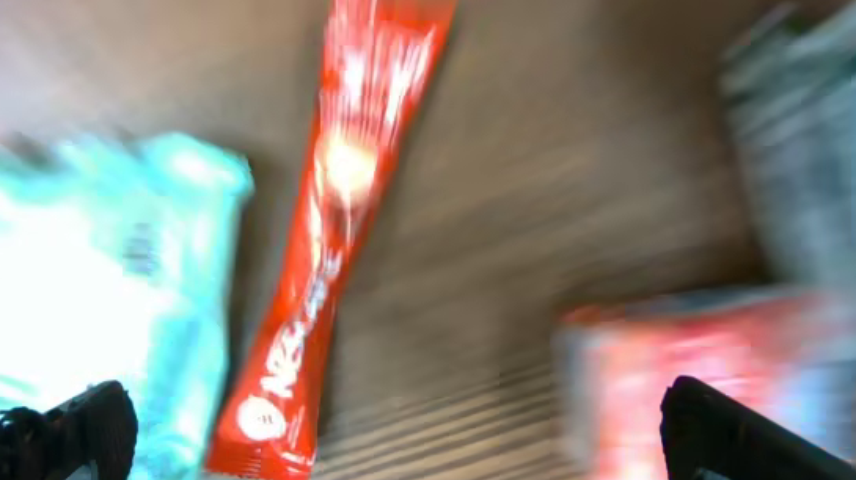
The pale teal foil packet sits 12 centimeters from the gripper's fingertips.
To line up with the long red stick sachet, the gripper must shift left.
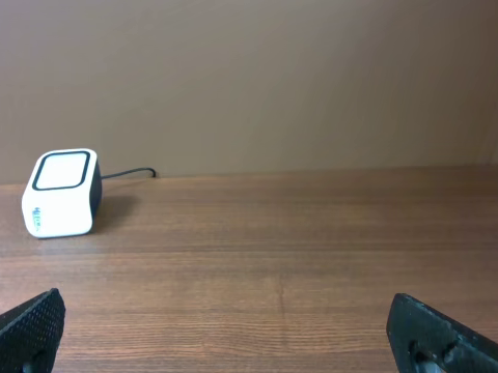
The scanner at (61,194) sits 42 centimeters from the gripper's fingertips.
